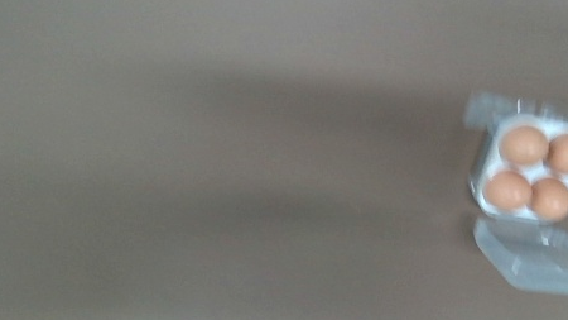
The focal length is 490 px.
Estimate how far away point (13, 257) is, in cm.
48.3
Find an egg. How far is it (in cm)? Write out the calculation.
Position in the image: (508, 190)
Endpoints: (492, 176), (523, 206)
Size in pixels = sqrt((523 - 492)^2 + (206 - 176)^2) = 43 px
True size: about 4.1 cm
Distance = focal length * true size / size in pixels = 490 * 4.1 / 43 = 46.7 cm
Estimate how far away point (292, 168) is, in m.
0.478
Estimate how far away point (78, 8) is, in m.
0.392
